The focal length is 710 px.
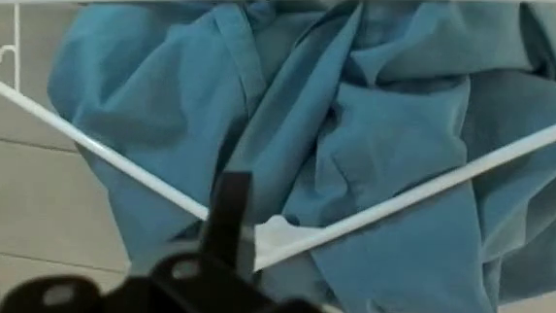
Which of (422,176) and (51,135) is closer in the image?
(422,176)

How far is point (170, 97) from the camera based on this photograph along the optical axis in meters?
0.37

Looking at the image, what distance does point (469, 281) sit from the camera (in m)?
0.33

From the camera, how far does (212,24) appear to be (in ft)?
1.20

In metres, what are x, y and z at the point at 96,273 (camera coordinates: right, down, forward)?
(-0.137, 0.088, 0.558)

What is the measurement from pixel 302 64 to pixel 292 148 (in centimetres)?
4.4

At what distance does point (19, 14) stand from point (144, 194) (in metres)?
0.13

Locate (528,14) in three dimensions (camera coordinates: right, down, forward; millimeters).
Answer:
(131, -74, 362)

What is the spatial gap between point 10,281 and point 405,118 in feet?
1.23

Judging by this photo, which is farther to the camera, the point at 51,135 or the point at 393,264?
the point at 51,135

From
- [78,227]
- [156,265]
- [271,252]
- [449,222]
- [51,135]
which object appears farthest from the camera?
[78,227]

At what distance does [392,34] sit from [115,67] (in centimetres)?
14.5

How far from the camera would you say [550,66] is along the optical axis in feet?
1.24

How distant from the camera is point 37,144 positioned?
1.584 ft

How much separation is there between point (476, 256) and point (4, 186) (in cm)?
33.5

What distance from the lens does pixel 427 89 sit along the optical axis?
350 mm

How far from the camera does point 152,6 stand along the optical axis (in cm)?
38.8

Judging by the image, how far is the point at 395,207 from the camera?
351 millimetres

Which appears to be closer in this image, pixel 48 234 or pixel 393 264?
pixel 393 264

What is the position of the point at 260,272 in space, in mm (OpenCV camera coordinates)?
(-9, 62, 388)

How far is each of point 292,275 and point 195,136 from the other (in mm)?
89

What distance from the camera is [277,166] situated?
1.215 feet

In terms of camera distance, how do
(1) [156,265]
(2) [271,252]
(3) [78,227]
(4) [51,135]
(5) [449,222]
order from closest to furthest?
(1) [156,265]
(5) [449,222]
(2) [271,252]
(4) [51,135]
(3) [78,227]
